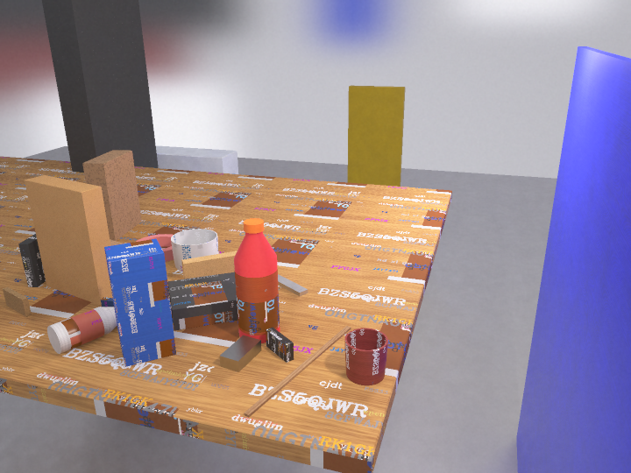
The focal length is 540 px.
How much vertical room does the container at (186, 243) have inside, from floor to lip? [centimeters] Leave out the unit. 5.3
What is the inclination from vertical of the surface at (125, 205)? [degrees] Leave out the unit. 0
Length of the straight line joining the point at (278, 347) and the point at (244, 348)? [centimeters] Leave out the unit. 5.0
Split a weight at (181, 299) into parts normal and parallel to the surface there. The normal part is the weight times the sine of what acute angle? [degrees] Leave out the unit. 90
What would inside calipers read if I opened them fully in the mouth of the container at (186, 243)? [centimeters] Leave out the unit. 9.0
